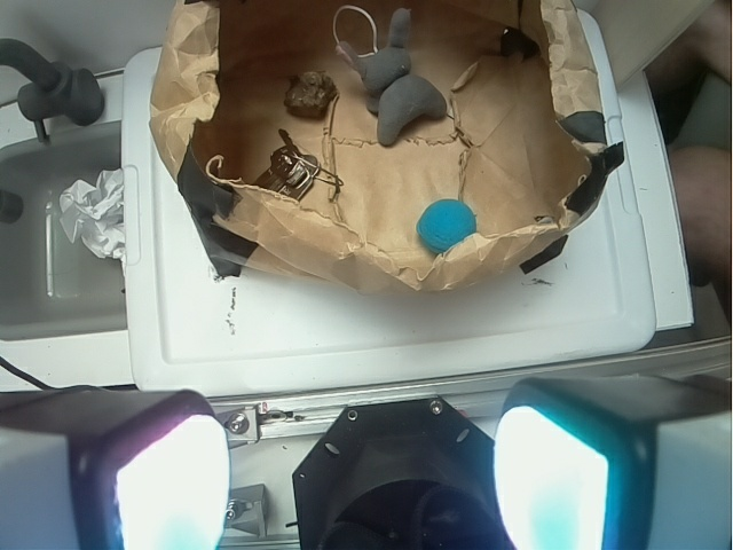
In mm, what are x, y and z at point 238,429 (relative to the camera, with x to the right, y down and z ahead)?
(-83, 112, 282)

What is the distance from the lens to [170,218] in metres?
0.30

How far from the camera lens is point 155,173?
0.31 meters

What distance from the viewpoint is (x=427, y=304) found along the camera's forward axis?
289mm

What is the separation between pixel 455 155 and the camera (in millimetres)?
297

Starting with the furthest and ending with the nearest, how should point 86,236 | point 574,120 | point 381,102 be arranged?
point 86,236 → point 381,102 → point 574,120

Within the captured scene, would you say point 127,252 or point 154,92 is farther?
point 127,252

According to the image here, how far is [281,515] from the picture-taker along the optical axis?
0.28 m

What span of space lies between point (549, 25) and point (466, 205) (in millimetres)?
115

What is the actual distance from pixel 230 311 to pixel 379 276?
0.17 metres

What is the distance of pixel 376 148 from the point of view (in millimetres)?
300

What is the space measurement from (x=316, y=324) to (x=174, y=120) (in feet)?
0.55

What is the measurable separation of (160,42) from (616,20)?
0.38 m

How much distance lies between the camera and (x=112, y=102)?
0.34 meters

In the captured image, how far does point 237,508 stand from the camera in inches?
10.50

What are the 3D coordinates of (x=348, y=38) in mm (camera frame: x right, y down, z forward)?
(0, -195, 296)

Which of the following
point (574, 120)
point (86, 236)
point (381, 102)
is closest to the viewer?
point (574, 120)

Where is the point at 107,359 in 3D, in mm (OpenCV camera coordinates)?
(-209, 68, 317)

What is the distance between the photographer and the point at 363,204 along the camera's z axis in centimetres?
29.6

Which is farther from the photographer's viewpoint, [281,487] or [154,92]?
[281,487]

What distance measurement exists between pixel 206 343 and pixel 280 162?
153 millimetres

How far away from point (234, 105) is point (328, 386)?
0.782ft

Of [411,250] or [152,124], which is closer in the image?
[152,124]
